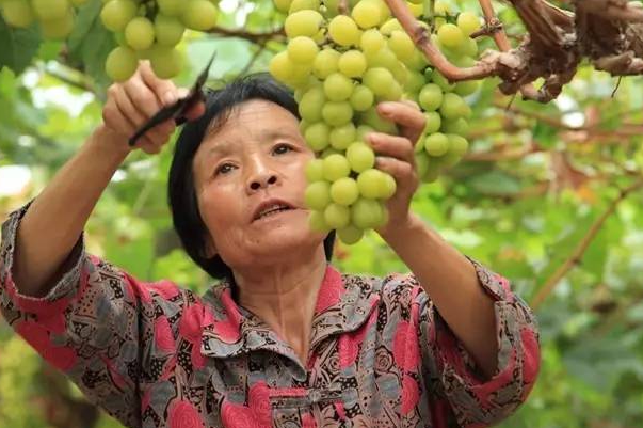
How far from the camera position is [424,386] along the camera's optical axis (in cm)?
186

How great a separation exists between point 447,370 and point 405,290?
8.0 inches

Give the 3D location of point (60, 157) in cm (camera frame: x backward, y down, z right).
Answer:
(-377, -17, -81)

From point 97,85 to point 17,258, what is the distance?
3.06 feet

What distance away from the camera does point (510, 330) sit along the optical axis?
164 centimetres

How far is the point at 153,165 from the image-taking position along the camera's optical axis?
10.7 feet

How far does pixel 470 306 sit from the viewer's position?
1633 mm

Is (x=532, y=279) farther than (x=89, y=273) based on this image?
Yes

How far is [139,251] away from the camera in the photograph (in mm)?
3190

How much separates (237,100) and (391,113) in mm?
854

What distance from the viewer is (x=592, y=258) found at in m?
3.35

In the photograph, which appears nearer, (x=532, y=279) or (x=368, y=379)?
(x=368, y=379)

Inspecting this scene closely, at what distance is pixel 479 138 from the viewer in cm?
356

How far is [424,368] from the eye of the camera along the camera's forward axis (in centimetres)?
186

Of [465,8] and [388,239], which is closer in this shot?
[388,239]

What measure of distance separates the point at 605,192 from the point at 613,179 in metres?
0.40

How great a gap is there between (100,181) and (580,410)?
5.48 m

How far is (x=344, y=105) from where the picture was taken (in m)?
1.12

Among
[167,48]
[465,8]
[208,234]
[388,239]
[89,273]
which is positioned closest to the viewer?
[167,48]

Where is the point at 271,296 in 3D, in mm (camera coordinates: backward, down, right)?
(-1973, 131, -80)

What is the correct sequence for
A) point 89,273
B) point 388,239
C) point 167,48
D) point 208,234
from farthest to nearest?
1. point 208,234
2. point 89,273
3. point 388,239
4. point 167,48

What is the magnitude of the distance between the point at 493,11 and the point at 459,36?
129 mm

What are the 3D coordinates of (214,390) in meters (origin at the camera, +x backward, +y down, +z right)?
(-1.87, 0.27, -0.16)
